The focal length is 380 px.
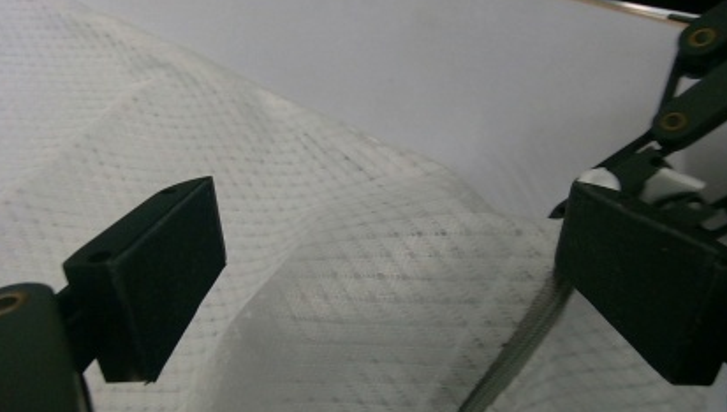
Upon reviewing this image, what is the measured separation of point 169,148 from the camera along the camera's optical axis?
0.18 metres

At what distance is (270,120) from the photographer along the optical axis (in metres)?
0.19

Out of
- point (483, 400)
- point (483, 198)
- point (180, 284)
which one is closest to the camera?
point (180, 284)

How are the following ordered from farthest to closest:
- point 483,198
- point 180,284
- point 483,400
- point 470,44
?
point 470,44
point 483,198
point 483,400
point 180,284

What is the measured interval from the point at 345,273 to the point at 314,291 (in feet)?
0.04

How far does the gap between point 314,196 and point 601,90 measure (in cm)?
15.9

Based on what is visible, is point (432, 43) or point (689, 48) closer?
point (689, 48)

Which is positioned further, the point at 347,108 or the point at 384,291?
the point at 347,108

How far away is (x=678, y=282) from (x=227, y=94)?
0.634ft

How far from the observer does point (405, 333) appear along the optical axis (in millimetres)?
104

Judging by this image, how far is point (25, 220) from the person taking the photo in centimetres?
16.2

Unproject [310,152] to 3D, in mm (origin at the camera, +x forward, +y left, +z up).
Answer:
(179, 25, 25)

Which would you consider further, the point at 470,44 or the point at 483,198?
the point at 470,44

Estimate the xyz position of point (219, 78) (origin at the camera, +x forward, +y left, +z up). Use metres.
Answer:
(0.199, 0.075, 0.067)

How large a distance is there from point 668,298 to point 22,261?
21.2 cm

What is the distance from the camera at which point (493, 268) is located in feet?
0.34

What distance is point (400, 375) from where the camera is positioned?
0.337 ft

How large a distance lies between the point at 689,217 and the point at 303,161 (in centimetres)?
13.9

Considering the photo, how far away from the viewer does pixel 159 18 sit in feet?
0.75

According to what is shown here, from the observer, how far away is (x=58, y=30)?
21.9 cm

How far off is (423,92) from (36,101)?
199 mm

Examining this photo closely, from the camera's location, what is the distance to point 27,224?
16.2 centimetres

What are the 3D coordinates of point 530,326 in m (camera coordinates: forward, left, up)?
(0.102, -0.045, -0.032)
